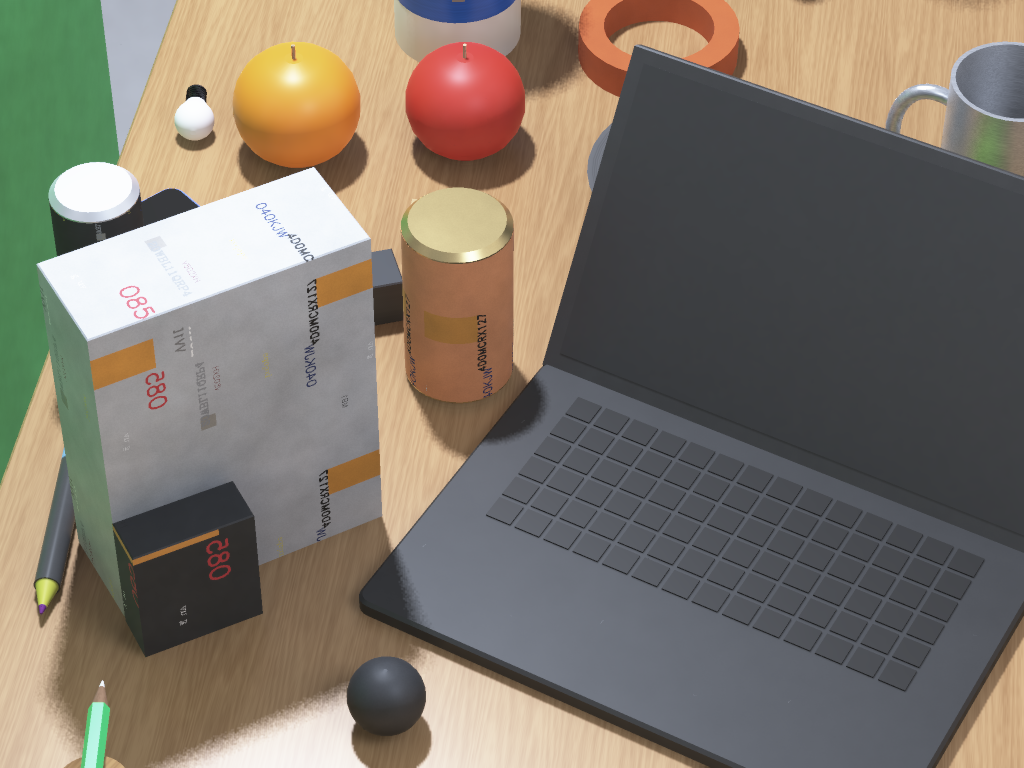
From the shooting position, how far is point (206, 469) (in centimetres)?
154.9

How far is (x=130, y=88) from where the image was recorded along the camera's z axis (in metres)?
3.403

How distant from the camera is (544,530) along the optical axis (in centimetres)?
162.7

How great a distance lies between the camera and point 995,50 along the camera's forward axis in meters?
1.788

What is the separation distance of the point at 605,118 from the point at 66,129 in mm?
871

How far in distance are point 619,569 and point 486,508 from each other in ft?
0.293

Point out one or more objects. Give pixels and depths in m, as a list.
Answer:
- bulb (194, 115): 1.876 m

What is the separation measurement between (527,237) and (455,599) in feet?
1.058

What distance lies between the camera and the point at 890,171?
1618 mm

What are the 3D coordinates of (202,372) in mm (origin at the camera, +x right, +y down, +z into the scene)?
(-164, -6, 1499)

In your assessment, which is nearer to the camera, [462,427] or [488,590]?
[488,590]

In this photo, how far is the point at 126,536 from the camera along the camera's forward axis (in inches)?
60.16

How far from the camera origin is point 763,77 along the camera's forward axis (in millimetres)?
1946

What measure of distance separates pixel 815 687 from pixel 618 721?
110 mm

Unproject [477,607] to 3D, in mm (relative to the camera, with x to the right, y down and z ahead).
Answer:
(-19, 125, 1585)

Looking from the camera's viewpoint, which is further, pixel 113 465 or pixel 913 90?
pixel 913 90

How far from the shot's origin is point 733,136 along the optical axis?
1.655 m
